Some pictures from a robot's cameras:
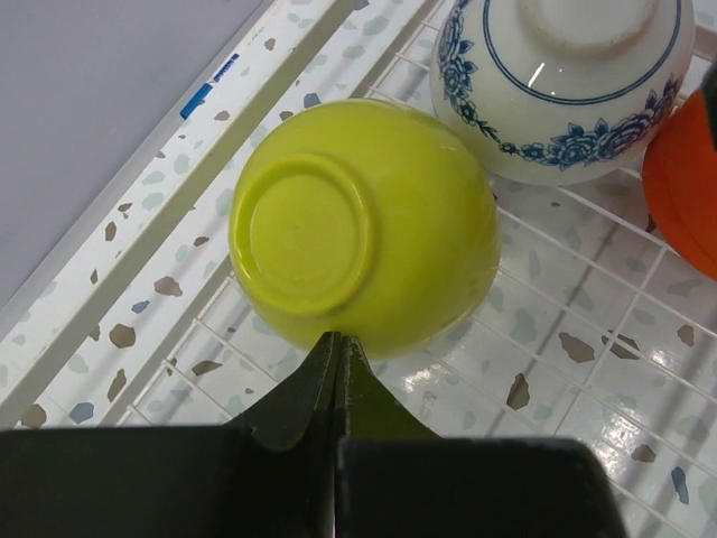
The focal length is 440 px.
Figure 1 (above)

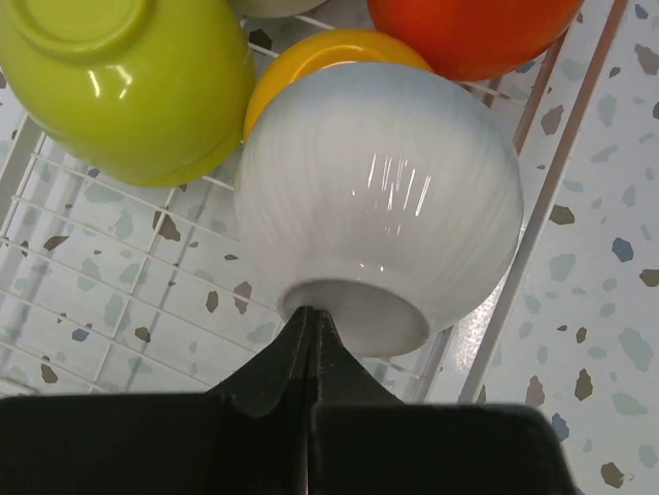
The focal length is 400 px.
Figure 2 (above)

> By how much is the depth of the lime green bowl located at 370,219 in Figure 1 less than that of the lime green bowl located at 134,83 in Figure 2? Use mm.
26 millimeters.
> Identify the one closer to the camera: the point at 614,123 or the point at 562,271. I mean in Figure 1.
The point at 614,123.
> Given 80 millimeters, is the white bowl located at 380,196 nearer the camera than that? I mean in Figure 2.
Nope.
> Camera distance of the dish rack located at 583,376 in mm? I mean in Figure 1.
232 millimeters.
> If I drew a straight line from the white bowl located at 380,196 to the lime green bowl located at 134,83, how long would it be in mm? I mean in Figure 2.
117 millimeters.
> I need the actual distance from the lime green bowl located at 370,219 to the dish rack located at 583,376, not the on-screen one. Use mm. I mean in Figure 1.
168 millimeters.
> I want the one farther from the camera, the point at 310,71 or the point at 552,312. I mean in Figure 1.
The point at 310,71.
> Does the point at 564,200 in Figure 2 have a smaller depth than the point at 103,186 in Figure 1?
Yep.
